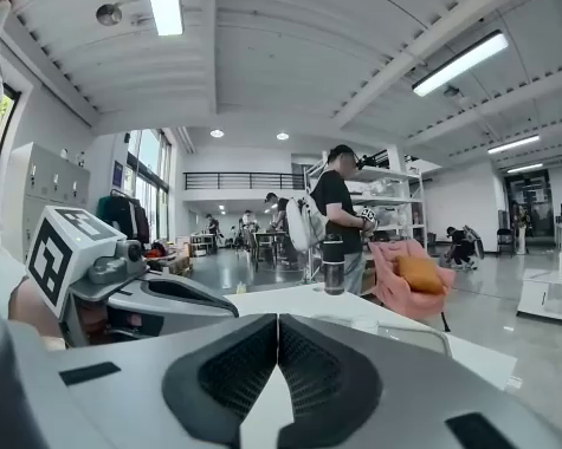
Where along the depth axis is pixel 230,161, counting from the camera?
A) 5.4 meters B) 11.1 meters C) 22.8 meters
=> A
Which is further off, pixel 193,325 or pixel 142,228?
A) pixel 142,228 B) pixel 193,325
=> A
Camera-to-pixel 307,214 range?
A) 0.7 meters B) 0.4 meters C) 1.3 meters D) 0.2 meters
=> C
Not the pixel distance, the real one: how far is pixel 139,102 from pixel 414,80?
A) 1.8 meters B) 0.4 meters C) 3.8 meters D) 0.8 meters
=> C
